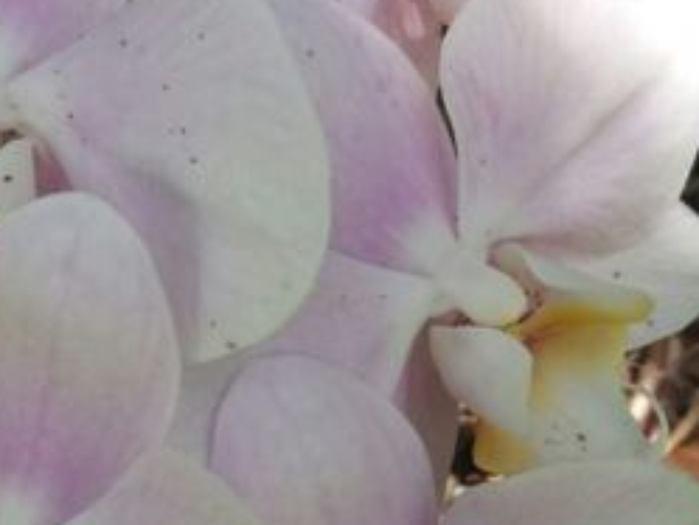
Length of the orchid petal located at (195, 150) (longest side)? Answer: I make the orchid petal located at (195, 150) about 1.6in.
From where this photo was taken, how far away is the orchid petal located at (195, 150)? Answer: 13.2in from the camera.
